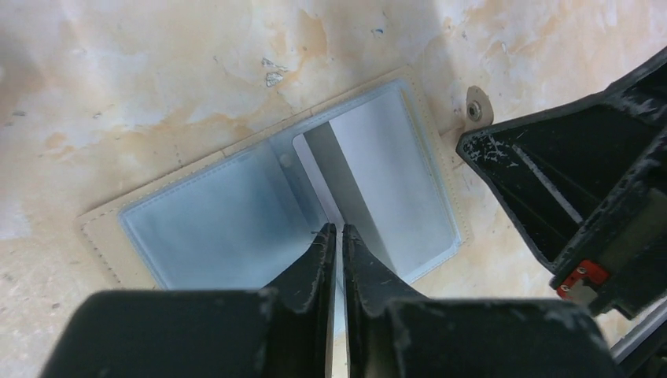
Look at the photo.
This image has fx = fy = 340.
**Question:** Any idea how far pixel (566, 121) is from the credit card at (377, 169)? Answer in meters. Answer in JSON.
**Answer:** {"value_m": 0.08}

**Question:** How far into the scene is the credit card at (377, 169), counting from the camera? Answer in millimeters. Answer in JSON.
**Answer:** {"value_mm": 159}

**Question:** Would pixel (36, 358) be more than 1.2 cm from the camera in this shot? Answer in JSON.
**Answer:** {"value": true}

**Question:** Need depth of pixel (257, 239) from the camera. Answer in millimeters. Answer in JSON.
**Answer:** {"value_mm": 147}

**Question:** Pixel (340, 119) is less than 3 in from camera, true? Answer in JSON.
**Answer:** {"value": false}

